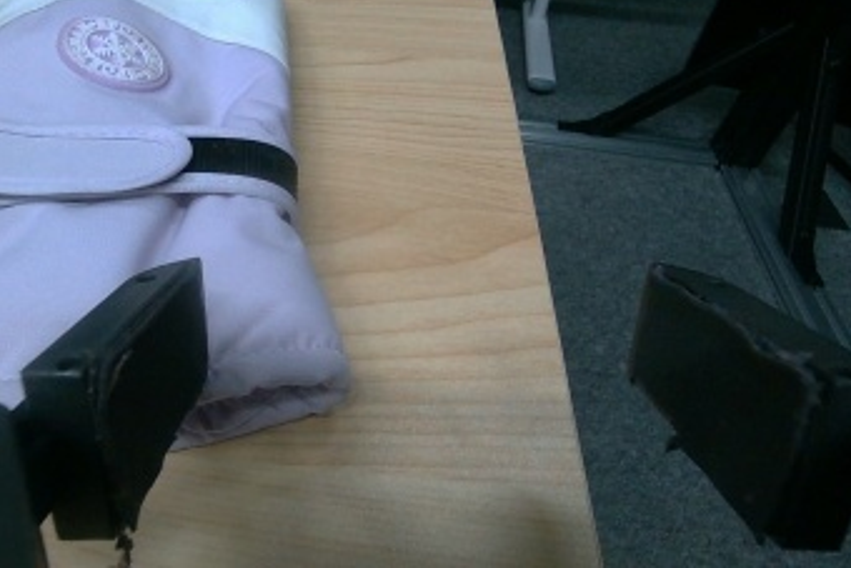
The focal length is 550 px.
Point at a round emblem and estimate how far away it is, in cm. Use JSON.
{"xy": [106, 48], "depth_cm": 15.7}
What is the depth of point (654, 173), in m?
1.229
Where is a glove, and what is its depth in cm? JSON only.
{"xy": [91, 166], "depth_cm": 12.8}
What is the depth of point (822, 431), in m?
0.061
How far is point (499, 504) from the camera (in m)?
0.114
